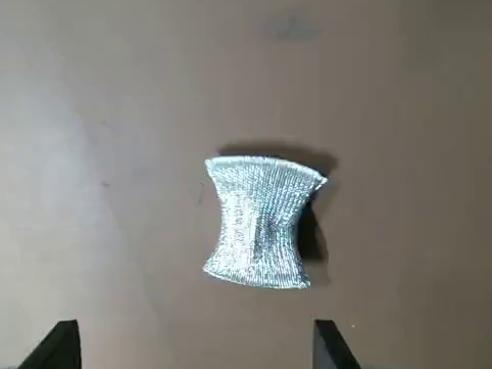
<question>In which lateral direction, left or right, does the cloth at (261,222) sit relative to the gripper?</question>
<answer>right</answer>
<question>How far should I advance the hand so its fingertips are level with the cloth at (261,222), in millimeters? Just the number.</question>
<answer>182</answer>
